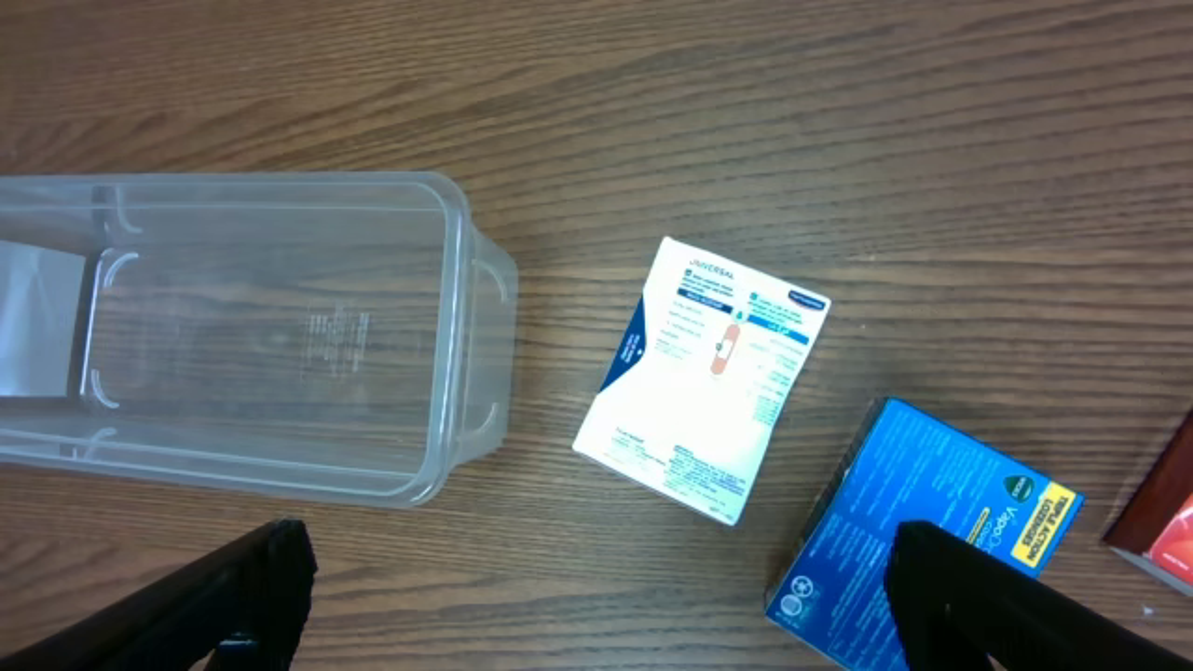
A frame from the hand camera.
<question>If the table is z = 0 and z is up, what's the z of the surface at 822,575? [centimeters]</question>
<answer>Roughly 2.8 cm</answer>
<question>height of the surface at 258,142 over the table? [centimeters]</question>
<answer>Roughly 0.0 cm</answer>
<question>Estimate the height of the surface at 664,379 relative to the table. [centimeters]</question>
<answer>Roughly 3.7 cm</answer>
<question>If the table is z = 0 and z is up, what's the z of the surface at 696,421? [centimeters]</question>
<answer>Roughly 3.9 cm</answer>
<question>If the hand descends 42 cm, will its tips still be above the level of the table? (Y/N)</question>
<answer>N</answer>
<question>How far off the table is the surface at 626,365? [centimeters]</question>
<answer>Roughly 3.6 cm</answer>
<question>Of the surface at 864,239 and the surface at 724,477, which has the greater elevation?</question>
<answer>The surface at 724,477</answer>
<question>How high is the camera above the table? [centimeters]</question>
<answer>Roughly 31.2 cm</answer>
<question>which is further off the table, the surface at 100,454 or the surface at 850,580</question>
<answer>The surface at 100,454</answer>
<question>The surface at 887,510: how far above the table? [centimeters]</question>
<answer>Roughly 2.9 cm</answer>
